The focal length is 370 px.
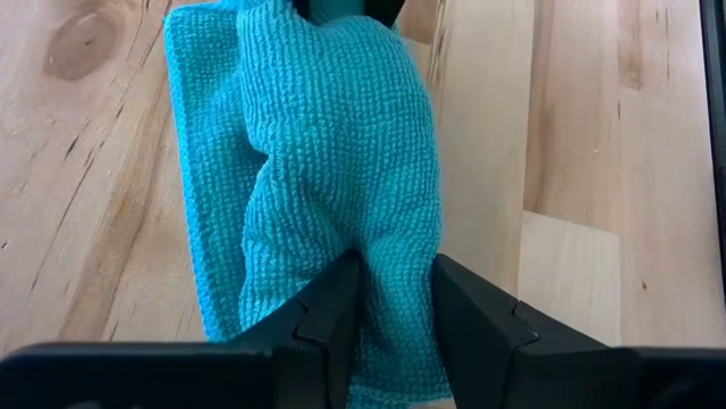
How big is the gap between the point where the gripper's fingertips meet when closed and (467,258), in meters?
0.025

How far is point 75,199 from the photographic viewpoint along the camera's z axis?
0.094 meters

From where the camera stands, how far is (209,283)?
97 millimetres

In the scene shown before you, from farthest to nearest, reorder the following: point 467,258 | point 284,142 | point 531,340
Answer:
point 467,258, point 284,142, point 531,340

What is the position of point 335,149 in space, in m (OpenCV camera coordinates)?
(-0.008, -0.015, 0.095)

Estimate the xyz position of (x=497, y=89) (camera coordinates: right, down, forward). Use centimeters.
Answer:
(4.9, -4.4, 13.6)

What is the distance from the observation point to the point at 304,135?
9.3cm

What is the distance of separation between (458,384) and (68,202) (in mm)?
106

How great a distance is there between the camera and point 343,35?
99 mm

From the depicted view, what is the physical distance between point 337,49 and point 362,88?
0.040 ft

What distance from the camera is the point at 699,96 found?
0.543 ft

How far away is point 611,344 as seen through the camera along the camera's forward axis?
12.6 centimetres

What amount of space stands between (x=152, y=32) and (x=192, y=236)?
63 millimetres

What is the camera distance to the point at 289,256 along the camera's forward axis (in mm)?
93

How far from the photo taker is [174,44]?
0.347 feet

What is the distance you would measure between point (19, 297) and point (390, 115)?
0.101 meters

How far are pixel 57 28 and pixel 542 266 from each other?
16.5cm

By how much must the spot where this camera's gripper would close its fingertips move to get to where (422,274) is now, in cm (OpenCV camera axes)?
(0.4, -0.2, -1.6)

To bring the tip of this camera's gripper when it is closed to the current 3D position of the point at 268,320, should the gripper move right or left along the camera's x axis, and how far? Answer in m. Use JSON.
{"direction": "left", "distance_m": 0.028}

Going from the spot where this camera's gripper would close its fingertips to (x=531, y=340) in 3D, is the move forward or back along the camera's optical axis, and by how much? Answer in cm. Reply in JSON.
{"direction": "back", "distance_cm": 5.0}

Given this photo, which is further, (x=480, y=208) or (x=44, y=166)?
(x=480, y=208)

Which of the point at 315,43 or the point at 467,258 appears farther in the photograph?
the point at 467,258

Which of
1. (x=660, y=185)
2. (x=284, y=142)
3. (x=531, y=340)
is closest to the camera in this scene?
(x=531, y=340)

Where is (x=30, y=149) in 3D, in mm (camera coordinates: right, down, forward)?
(-87, -15, 94)

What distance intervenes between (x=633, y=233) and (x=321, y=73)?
13.0 centimetres

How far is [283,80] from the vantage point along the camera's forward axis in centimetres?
9.5
